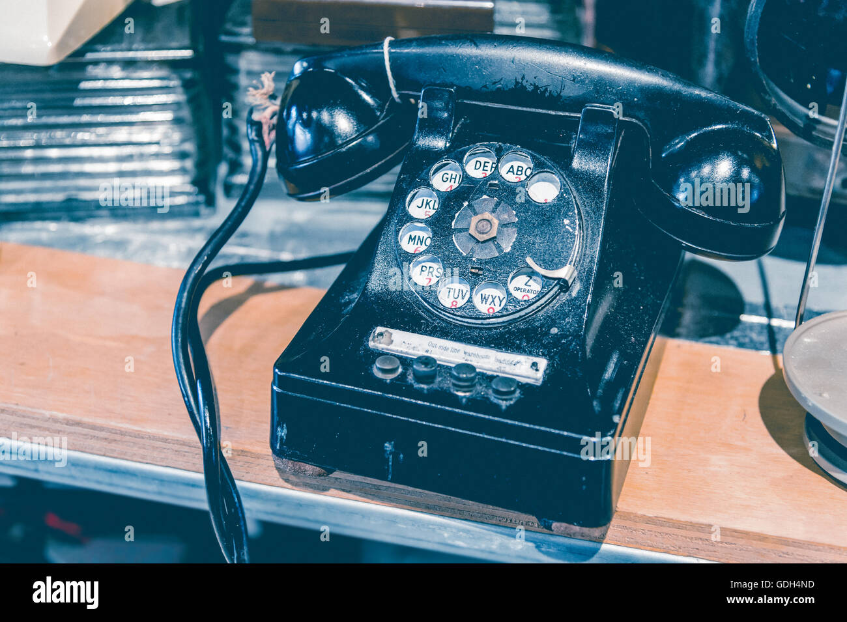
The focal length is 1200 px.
Input: Let's figure out how wide the black rotary telephone @ (490, 263) is. (in m) Just the number.
Output: 0.21
Input: Let's figure out how wide the handset earpiece @ (720, 192) is. (in m) Just the number.
Output: 0.06
Input: Estimate the actual length of the white label strip. (in m) Just the number.
Output: 0.07
